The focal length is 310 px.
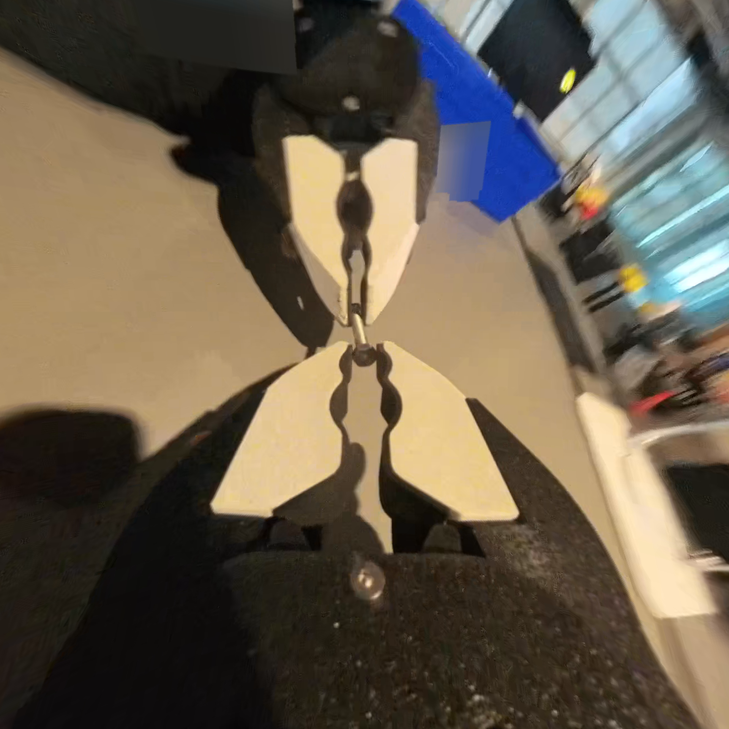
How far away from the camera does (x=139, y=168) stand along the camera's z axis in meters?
0.18

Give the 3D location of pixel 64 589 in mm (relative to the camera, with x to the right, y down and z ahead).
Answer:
(-95, 71, 96)

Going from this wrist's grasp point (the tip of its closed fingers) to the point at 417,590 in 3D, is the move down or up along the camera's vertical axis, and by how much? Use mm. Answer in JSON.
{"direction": "down", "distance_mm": 45}

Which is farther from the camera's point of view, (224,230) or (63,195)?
(224,230)

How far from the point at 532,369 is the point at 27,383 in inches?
15.88

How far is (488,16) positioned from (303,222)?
6.74 meters

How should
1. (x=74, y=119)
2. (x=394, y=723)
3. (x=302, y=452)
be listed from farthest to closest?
(x=74, y=119) > (x=302, y=452) > (x=394, y=723)

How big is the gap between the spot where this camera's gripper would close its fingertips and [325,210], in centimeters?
6.6

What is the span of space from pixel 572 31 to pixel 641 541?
621.4 cm

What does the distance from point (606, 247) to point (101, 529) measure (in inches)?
214.64

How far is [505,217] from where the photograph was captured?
20.54 inches

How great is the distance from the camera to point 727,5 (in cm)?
345.5

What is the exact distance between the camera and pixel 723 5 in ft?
11.44

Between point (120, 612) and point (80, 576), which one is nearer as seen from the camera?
point (120, 612)

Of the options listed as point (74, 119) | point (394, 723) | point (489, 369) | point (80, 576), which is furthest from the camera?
point (489, 369)

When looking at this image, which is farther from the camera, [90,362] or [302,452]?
[90,362]

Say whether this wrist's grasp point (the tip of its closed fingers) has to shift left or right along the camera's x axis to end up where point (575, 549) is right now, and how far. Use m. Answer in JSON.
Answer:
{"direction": "right", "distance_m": 0.039}

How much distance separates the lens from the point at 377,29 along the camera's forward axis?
0.15 meters

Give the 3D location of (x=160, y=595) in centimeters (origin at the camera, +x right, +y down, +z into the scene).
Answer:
(-3.3, 3.7, 4.9)

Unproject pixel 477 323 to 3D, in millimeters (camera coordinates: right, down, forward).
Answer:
(122, -44, 330)

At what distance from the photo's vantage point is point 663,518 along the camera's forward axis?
35.9 centimetres

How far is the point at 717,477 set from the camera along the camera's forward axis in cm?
185.7

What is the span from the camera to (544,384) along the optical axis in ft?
1.17

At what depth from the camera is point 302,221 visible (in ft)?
0.48

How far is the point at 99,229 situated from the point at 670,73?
825.7 cm

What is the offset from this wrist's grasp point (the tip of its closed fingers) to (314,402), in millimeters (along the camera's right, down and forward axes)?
(-14, 22, -54)

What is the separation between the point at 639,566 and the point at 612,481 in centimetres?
8.0
